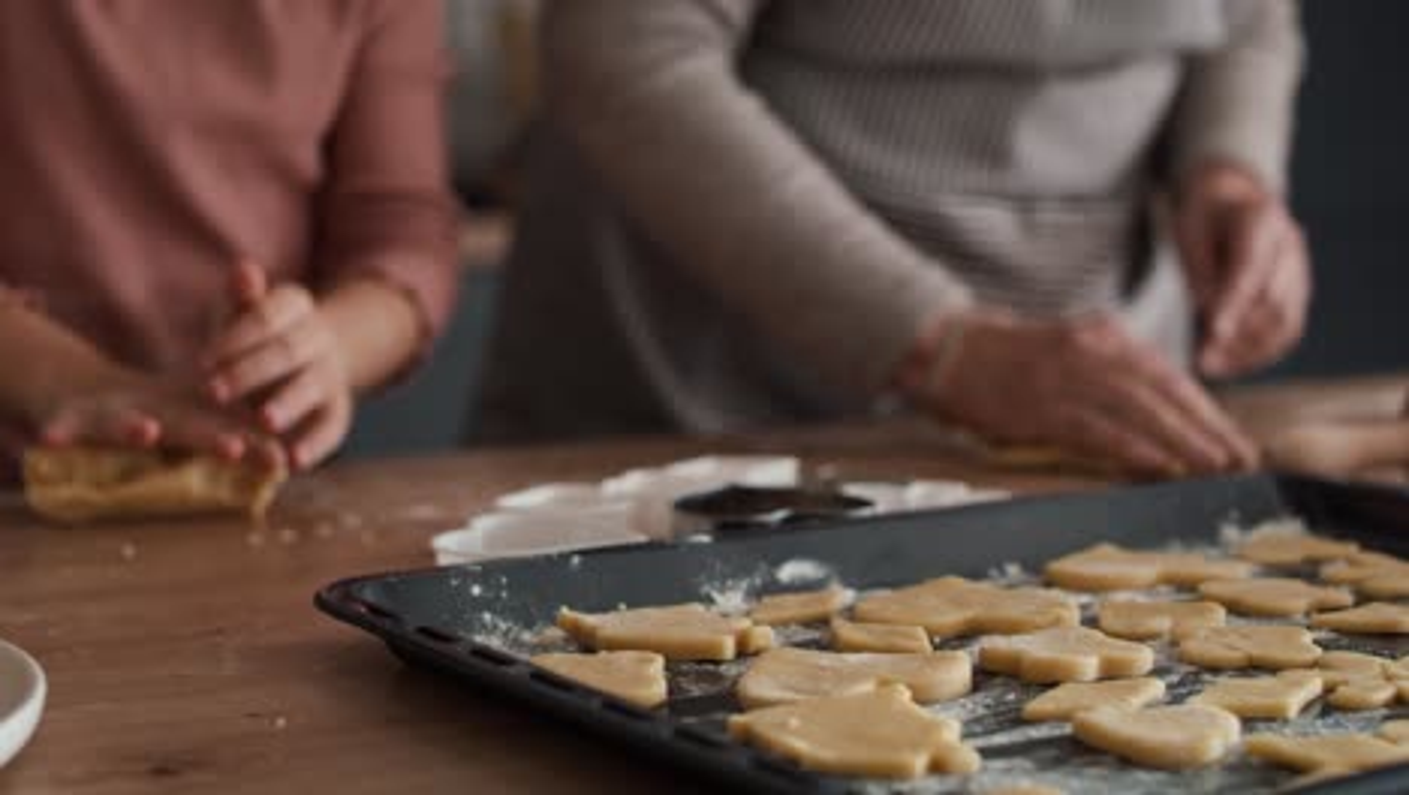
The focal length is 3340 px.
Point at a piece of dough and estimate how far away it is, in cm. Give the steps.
Location: (143, 483)
Edge pixels: (25, 483), (278, 486)
Size in the image = sqrt((278 - 25)^2 + (486 - 483)^2) = 253 px
Physical size: about 11.2 cm
Depth = focal length * physical size / size in the image = 3340 * 11.2 / 253 = 147.9 cm
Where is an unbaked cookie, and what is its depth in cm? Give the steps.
Location: (859, 736)
Edge pixels: (730, 724), (976, 754)
Size in the image = sqrt((976 - 730)^2 + (754 - 724)^2) = 248 px
Physical size: about 8.1 cm
Depth = focal length * physical size / size in the image = 3340 * 8.1 / 248 = 109.1 cm
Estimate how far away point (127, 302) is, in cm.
167.8
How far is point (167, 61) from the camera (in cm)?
167.2
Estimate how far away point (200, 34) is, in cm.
167.8
